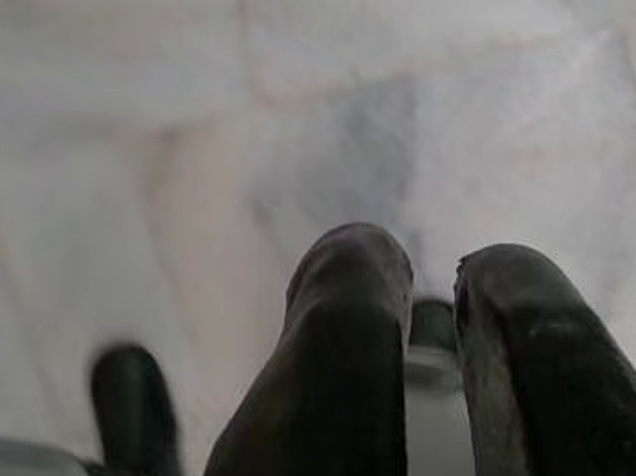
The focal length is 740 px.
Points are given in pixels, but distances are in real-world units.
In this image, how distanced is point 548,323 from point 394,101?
586mm

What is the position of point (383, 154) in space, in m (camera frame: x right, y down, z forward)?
(0.058, -0.072, 0.643)

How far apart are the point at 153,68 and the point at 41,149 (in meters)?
0.128

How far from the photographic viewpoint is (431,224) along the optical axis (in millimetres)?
640

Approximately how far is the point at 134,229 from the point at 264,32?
21.2 centimetres

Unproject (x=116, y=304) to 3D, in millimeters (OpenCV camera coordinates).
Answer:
(-183, 61, 691)

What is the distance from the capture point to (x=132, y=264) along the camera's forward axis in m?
0.686

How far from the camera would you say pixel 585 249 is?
619mm

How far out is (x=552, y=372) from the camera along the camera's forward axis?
63 mm

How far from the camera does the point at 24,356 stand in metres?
0.713

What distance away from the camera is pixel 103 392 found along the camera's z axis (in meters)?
0.674

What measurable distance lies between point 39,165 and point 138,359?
0.200m

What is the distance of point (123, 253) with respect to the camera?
0.687 m

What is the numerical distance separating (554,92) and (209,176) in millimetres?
310

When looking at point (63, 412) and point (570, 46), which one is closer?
point (570, 46)

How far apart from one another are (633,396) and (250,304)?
0.614 metres

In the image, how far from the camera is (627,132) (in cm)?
60.7

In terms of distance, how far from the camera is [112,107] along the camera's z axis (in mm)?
682

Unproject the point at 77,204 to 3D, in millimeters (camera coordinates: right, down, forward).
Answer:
(-217, -31, 692)
